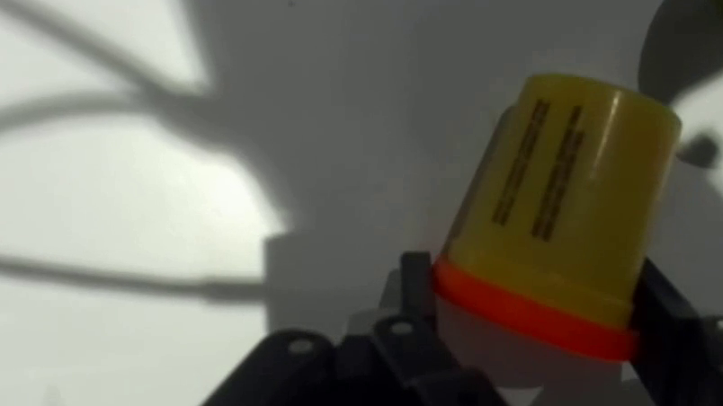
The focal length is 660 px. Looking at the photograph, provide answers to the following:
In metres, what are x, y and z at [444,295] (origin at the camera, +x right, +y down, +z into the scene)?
(0.019, 0.021, 0.146)

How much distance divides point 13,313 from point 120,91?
0.067m

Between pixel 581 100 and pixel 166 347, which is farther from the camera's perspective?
pixel 166 347

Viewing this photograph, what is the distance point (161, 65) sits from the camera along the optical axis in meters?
0.171

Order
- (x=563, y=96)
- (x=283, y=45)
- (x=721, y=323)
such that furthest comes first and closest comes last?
(x=283, y=45) > (x=563, y=96) > (x=721, y=323)

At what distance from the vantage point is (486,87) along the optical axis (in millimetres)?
174

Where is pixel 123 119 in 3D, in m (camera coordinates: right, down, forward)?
(-0.061, -0.021, 0.174)

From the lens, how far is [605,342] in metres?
0.135

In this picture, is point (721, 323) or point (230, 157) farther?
point (230, 157)

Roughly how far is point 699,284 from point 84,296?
17.3 centimetres

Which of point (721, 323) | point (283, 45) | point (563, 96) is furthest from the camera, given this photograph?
point (283, 45)

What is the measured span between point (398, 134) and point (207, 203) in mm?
54

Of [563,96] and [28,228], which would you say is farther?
[28,228]

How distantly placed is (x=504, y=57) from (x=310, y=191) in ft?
0.206

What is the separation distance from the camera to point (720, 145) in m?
0.178

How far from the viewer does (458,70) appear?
17.3 cm

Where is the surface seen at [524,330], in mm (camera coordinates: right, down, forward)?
(34, 27, 135)

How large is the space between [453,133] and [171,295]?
0.089 m

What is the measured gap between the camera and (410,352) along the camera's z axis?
0.381 feet

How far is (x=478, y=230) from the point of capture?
5.75 inches

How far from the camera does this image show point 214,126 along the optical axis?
17.5 cm

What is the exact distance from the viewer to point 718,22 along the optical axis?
6.76 inches

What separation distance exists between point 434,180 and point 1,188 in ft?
0.369
